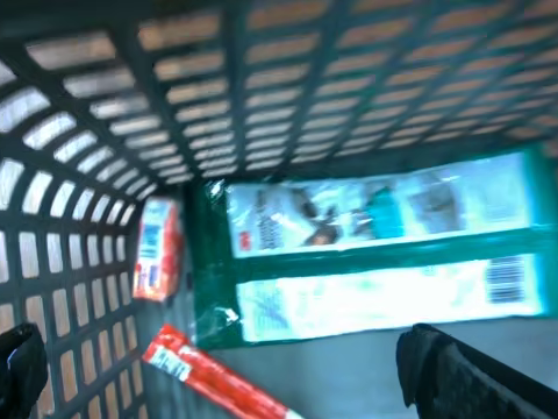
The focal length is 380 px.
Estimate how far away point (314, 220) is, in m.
0.319
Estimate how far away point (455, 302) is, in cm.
30.8
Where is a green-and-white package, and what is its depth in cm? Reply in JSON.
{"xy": [379, 262], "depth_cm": 31.3}
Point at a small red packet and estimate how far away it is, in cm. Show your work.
Location: (156, 247)
Edges: (154, 302), (165, 196)
Apparent size = √((165 − 154)² + (302 − 196)²) = 107 px
True size ≈ 7.6 cm
Depth = focal length × true size / apparent size = 380 × 7.6 / 107 = 27.0 cm
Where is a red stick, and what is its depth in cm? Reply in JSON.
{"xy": [216, 375], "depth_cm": 31.0}
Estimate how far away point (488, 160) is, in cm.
31.0
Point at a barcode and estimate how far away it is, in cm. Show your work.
Location: (508, 283)
Edges: (504, 257), (506, 302)
Apparent size = √((506 − 504)² + (302 − 257)²) = 45 px
True size ≈ 3.6 cm
Depth = focal length × true size / apparent size = 380 × 3.6 / 45 = 30.4 cm
